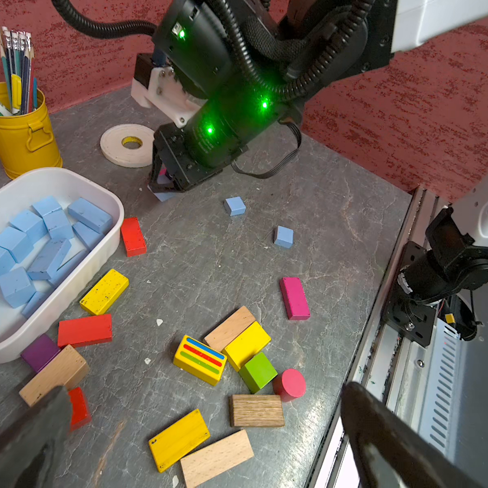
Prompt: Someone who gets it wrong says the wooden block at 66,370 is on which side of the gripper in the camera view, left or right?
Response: right

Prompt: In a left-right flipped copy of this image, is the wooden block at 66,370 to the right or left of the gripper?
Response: right

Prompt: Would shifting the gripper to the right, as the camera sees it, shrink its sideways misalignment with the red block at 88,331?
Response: no

